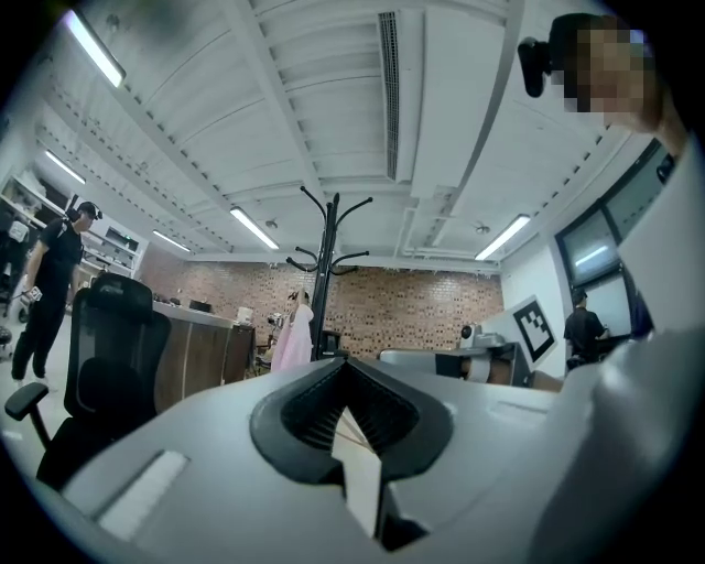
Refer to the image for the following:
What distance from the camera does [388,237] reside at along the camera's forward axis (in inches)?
119.34

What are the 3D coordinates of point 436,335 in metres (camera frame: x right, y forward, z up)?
(1.630, 2.758, -0.991)

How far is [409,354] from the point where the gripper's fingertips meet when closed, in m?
0.058

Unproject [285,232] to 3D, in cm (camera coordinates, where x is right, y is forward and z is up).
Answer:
(-127.8, 332.2, 100.7)

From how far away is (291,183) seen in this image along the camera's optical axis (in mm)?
2062

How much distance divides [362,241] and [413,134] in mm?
2310

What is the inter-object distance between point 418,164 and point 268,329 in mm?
3646

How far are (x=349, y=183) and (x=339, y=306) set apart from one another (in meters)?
2.133

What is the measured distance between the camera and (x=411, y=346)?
9.068ft

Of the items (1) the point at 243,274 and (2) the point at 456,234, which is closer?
(2) the point at 456,234

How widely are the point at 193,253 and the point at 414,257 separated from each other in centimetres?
643.3

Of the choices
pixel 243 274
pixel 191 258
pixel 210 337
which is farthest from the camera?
pixel 191 258

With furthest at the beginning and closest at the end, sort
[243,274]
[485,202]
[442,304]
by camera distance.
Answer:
1. [243,274]
2. [442,304]
3. [485,202]

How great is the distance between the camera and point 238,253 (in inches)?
155.71

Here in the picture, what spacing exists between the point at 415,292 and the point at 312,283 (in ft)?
6.787

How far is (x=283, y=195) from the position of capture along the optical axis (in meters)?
2.284

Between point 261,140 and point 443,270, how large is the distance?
3.558 m

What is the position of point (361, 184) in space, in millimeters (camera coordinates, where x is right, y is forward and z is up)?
(187, 1943, 1222)

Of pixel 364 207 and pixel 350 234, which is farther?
pixel 350 234

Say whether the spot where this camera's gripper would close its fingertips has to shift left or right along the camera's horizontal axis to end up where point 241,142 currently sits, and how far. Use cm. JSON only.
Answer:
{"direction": "left", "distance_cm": 121.9}

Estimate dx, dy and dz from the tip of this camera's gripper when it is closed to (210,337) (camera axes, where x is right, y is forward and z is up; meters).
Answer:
(-1.118, 1.002, -0.410)

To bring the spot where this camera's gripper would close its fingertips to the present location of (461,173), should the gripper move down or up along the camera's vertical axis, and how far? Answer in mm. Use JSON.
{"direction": "up", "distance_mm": 1069}

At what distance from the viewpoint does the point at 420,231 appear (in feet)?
9.053

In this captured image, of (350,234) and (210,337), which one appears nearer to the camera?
(210,337)

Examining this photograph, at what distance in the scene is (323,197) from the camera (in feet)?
7.173

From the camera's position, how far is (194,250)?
13.726ft

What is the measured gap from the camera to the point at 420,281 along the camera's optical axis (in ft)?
10.229
